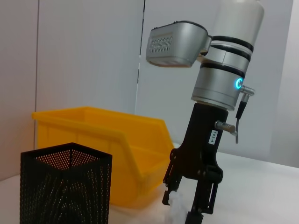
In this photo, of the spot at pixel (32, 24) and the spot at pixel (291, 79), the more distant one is the spot at pixel (291, 79).
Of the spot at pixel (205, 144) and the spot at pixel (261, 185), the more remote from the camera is the spot at pixel (261, 185).
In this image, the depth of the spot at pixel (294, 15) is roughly 202 centimeters.
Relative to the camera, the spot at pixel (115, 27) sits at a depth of 72 centimeters.
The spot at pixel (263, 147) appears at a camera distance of 76 centimeters.
